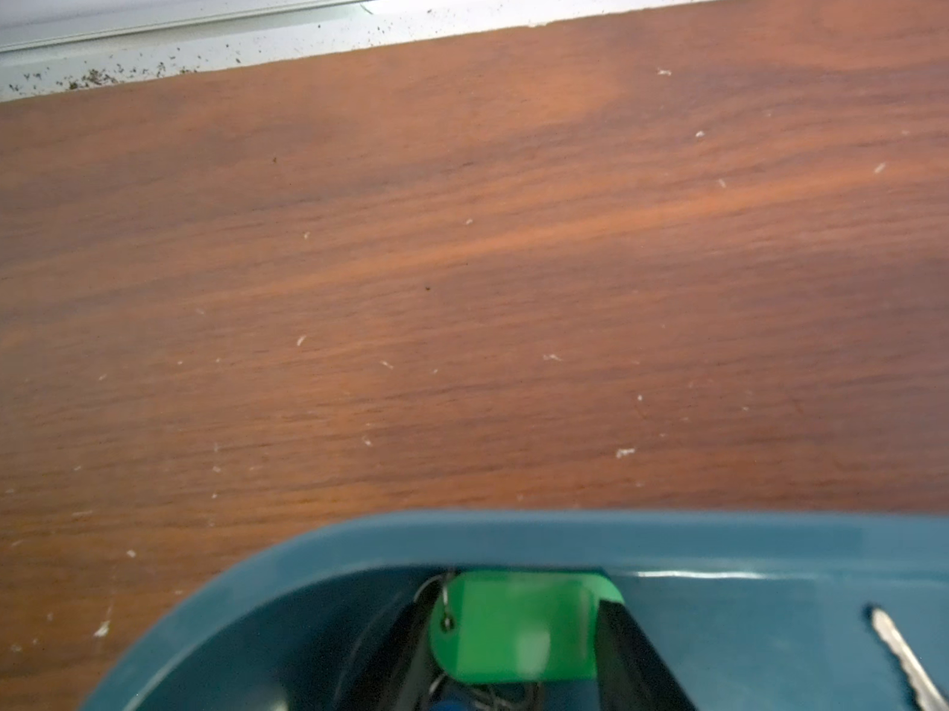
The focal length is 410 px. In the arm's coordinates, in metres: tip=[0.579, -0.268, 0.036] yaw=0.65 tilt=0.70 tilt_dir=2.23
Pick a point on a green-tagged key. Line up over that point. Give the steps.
Green-tagged key: pixel (515, 627)
Going straight down, the gripper lands at: (506, 608)
Gap right in the image ≈ 0.001 m
Gap up in the image ≈ 0.000 m
Image right, in the arm's axes = (cos(yaw), sin(yaw)) = (cos(0.65), sin(0.65)) = (0.796, 0.605)
Image up, in the arm's axes = (-sin(yaw), cos(yaw)) = (-0.605, 0.796)
Move = gap right × image right + gap up × image up = 0.001 × (0.796, 0.605) + 0.000 × (-0.605, 0.796) = (0.001, 0.001) m
New position = tip + move = (0.579, -0.268) + (0.001, 0.001) = (0.580, -0.267) m
Length of the move = √(0.001² + 0.001²) = 0.001 m
Lined up before the move (within 0.02 m)? 0.001 < 0.02, so yes
